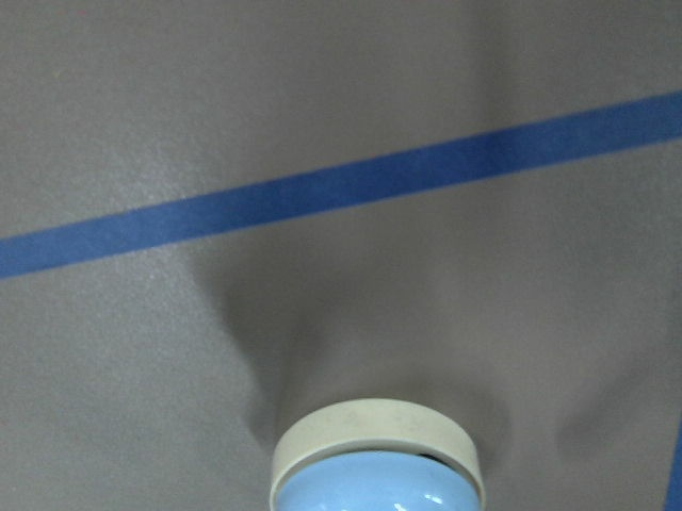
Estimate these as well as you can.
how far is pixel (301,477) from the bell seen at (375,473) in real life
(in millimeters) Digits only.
22
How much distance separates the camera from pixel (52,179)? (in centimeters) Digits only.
11.4
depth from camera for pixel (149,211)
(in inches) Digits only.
4.7
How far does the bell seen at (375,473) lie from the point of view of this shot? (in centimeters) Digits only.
13.4
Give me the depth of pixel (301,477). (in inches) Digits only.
5.5
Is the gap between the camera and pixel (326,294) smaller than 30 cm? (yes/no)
Yes.
